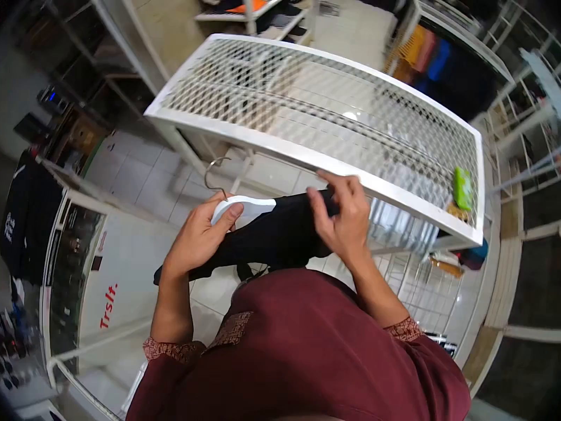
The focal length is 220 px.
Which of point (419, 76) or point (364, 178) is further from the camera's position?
point (419, 76)

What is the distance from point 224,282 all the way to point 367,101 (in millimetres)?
1549

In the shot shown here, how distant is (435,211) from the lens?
1.325ft

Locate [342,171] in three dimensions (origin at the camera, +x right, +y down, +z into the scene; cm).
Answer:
(12.5, -7.8, 41.6)

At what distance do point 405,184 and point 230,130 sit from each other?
407 millimetres

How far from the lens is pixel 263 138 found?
442 mm

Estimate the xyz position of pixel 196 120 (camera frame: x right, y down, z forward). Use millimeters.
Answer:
(-199, -212, 454)

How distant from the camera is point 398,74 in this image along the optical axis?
50.63 inches

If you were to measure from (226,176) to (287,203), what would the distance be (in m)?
1.16

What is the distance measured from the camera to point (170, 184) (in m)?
1.57

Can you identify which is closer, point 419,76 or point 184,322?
point 184,322

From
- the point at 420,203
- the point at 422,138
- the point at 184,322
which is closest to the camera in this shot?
the point at 184,322

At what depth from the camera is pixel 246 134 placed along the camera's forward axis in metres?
0.45

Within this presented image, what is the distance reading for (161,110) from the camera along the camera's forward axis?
1.527ft

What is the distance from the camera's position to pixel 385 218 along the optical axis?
0.63 metres

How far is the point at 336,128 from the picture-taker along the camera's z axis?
1.511 ft

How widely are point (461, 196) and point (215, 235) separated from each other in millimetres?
525

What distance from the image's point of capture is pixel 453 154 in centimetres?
44.1

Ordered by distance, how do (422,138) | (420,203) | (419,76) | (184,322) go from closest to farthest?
(184,322)
(420,203)
(422,138)
(419,76)

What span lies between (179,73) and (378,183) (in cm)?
62.0

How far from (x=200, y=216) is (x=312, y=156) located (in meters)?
0.25

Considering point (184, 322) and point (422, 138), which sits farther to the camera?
point (422, 138)

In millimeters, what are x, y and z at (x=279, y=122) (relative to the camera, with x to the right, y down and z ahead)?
(-2, -197, 458)
